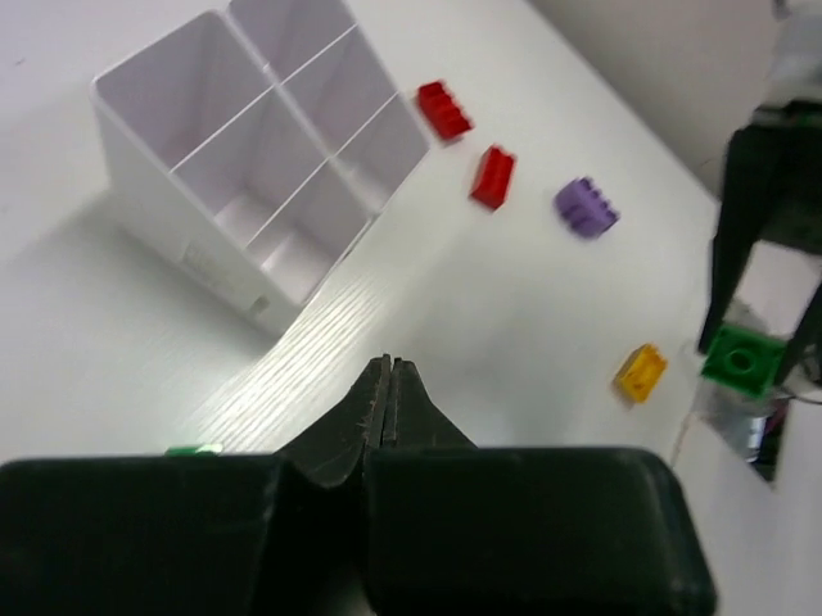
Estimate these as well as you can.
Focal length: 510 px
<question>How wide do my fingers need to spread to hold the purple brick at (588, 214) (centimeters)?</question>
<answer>I'd estimate 6.3 cm.</answer>
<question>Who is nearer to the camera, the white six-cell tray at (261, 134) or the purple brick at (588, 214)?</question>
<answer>Going with the white six-cell tray.</answer>
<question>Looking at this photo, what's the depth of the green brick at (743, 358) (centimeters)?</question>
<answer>The camera is 27.1 cm from the green brick at (743, 358).</answer>
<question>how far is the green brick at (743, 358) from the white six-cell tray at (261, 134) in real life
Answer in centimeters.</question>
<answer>Estimated: 32.9 cm.</answer>
